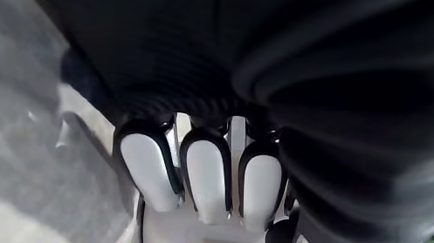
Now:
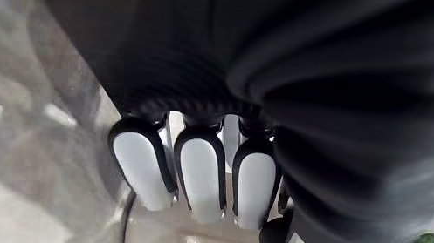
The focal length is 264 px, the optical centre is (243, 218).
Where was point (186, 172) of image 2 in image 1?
moved
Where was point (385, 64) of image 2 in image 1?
on the gripper
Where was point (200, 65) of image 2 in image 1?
on the gripper
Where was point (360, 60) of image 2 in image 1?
on the gripper
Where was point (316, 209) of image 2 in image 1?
on the gripper
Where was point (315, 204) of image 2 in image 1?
on the gripper
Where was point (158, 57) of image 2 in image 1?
on the gripper
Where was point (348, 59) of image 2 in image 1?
on the gripper
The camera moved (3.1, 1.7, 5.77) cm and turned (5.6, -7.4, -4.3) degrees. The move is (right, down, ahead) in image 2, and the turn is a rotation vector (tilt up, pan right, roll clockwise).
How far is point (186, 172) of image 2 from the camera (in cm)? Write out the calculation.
Same point in image 1: it moved, so can't triangulate
Depth ≈ 9.5 cm
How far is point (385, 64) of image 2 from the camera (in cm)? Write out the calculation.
Same point in image 1: it moves with the camera, so can't triangulate
Depth ≈ 4.2 cm
